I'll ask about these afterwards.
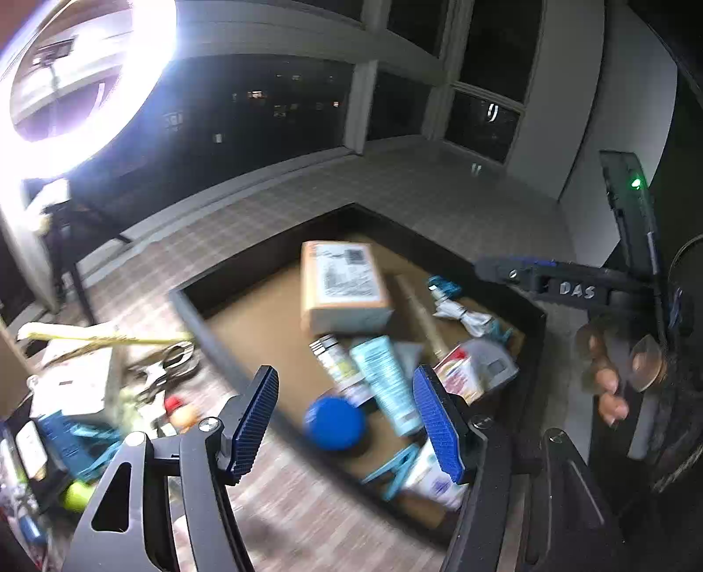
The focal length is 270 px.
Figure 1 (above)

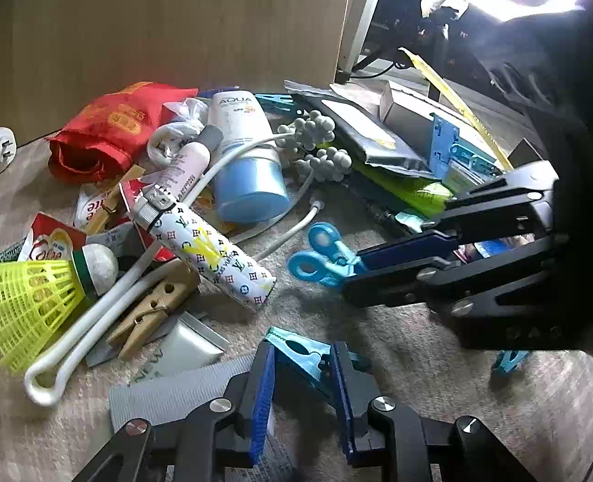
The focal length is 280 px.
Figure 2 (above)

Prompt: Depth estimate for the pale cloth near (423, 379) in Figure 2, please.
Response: Around 5 inches.

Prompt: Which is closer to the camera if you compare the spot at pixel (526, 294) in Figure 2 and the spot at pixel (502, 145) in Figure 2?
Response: The spot at pixel (526, 294) in Figure 2.

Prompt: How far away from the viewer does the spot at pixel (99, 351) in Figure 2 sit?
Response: Around 4 inches.

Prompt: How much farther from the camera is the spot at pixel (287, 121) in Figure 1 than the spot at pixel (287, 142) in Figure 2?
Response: 14 inches.

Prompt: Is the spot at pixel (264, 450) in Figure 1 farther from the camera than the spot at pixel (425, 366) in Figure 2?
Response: Yes.

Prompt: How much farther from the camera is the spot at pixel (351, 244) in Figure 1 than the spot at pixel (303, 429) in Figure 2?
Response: 9 inches.

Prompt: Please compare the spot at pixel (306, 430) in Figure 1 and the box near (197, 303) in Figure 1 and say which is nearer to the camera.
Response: The spot at pixel (306, 430) in Figure 1.

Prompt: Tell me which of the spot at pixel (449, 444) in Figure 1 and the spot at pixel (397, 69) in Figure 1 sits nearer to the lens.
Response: The spot at pixel (449, 444) in Figure 1.

